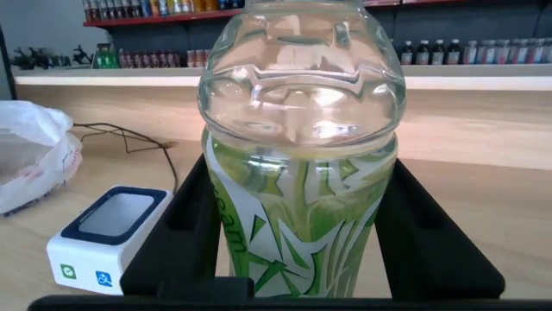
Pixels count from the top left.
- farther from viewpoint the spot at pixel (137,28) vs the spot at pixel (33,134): the spot at pixel (137,28)
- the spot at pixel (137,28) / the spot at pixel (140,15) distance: 264 millimetres
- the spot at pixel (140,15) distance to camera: 1935 millimetres
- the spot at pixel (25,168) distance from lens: 586 millimetres
